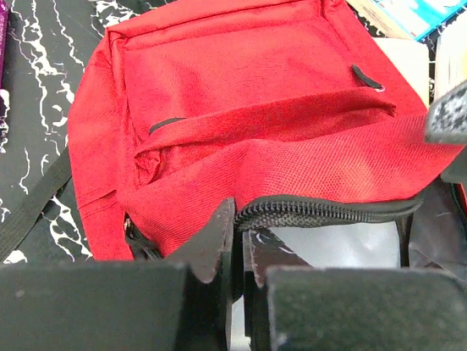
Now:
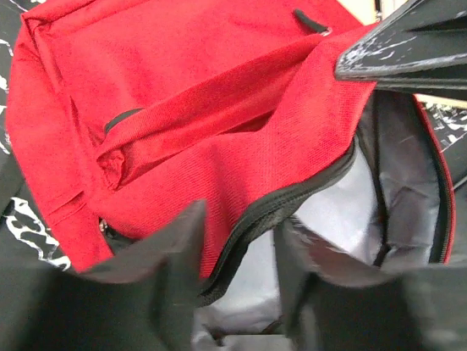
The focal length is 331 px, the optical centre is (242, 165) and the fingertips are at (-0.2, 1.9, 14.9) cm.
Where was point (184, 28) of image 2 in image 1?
[244, 61]
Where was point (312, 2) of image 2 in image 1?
[369, 62]
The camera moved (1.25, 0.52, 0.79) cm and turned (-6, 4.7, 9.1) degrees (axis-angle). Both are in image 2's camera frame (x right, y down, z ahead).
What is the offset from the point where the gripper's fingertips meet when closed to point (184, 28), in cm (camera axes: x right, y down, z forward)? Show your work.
Same point in image 1: (244, 61)
Lens distortion: too large to triangulate
Estimated depth ≈ 31.4 cm
Right of the camera = (x - centre x) * depth / focal length = (184 - 242) * 31.4 / 331 = -5.5 cm
Down from the camera = (y - centre y) * depth / focal length = (28 - 165) * 31.4 / 331 = -13.0 cm
Offset = (right, down, depth) - fingertips = (-5.5, -13.0, 31.4) - (-0.2, 1.9, 14.9) = (-5.3, -14.9, 16.5) cm
Between the fingers? no
